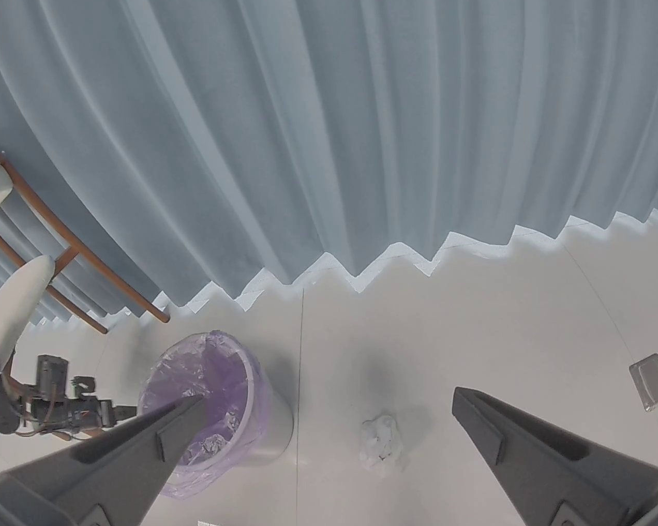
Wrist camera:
- Depth check: is point (246, 387) in front of point (424, 432) from the camera's point of view?
- yes
- Depth-wise, point (458, 500) or point (466, 358): which comes first?
- Point (458, 500) is closer to the camera.
- Seen from the camera, which is farther off, point (388, 84) or point (445, 234)?
- The farther one is point (445, 234).
- Camera-to-point (398, 464) range? (in centimeters)
- Approximately 42.1 cm.
- Measure the straight-line distance from point (466, 358) to point (246, 387). (in centimeters)
- They're about 45.2 cm apart.
- Distance between point (398, 464) and point (424, 432) please
(in centimeters)
- My estimate is 8.0 cm.
- Distance from point (458, 500) to point (445, 234)? (in centimeters)
- Roughly 62.0 cm in a straight line.
